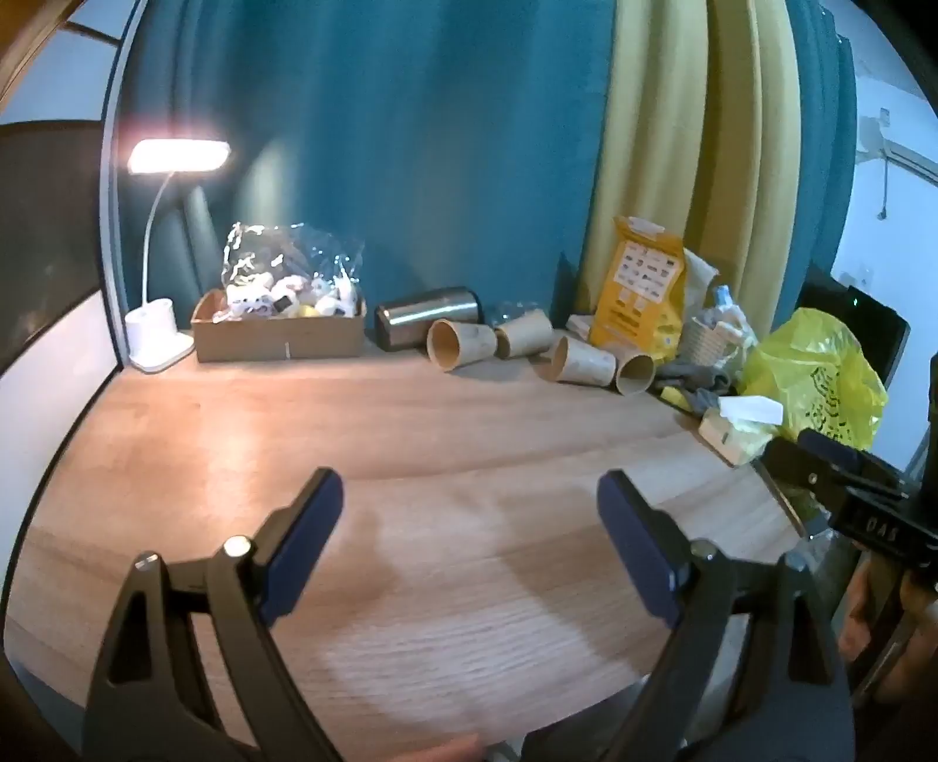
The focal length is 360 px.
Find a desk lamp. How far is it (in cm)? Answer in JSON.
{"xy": [157, 345], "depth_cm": 37.4}
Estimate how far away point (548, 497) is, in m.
0.329
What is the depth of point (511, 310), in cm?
64.3
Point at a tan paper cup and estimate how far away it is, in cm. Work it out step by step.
Location: (454, 345)
Opposite edges: (426, 343), (494, 352)
Size in pixels = √((494 − 426)² + (352 − 343)²) = 69 px
True size ≈ 10.2 cm
Distance = focal length × true size / size in pixels = 360 × 10.2 / 69 = 53.2 cm
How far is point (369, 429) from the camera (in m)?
0.374
